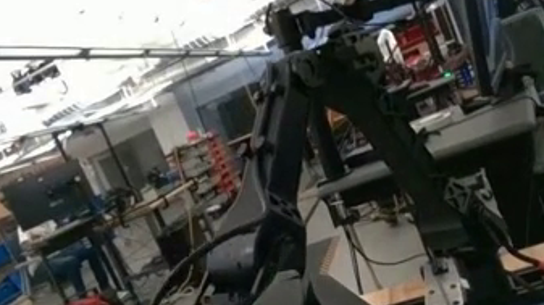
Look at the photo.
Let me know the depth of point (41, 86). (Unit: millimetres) 4729 millimetres
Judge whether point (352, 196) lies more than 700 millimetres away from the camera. yes
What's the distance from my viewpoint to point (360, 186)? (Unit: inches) 46.2 inches
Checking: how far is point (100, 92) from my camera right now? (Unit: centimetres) 488.9 centimetres
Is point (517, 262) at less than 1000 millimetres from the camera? yes
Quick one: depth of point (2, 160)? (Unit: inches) 187.3 inches
